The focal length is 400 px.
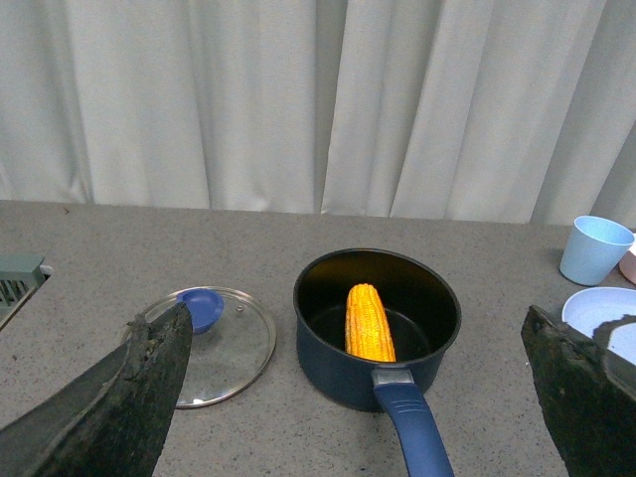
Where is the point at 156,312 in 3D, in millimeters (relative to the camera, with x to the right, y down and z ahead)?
(-196, 82, 480)

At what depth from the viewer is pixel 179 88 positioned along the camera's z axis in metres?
0.586

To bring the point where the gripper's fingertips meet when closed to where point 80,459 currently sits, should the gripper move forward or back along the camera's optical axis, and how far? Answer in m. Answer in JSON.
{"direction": "back", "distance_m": 0.041}

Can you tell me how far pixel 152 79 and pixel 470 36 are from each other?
45.7 centimetres

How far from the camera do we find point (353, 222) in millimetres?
696

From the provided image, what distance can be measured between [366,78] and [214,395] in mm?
460

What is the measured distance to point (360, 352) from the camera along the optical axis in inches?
14.95

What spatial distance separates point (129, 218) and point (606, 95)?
2.595 ft

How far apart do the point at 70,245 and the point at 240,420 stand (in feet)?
1.324

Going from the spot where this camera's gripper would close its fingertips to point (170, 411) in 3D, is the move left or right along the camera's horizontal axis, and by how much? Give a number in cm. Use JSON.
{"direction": "left", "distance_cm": 4.3}

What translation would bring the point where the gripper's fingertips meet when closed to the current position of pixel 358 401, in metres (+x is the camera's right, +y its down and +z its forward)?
(0.029, 0.132, 0.277)

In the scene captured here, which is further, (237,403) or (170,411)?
(237,403)

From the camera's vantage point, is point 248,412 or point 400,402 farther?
point 248,412

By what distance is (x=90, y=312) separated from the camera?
48.1 centimetres

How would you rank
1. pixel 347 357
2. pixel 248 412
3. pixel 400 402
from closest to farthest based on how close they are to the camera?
1. pixel 400 402
2. pixel 347 357
3. pixel 248 412

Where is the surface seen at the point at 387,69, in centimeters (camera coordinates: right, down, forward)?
(10.3, -25.9, 58.3)

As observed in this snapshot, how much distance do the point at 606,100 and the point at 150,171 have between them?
741mm

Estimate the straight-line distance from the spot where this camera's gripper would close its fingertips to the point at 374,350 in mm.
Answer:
290

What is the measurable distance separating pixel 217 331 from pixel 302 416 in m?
0.146

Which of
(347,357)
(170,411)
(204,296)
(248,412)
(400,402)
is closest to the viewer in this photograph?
(170,411)

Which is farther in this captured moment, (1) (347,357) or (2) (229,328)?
(2) (229,328)

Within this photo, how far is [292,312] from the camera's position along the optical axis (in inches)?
19.62

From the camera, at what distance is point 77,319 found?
47.1cm

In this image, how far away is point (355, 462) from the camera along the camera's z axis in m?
0.347

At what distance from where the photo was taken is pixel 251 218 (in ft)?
2.254

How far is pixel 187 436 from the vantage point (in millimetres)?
358

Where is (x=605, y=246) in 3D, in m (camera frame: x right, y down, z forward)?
(0.394, 0.003, 0.536)
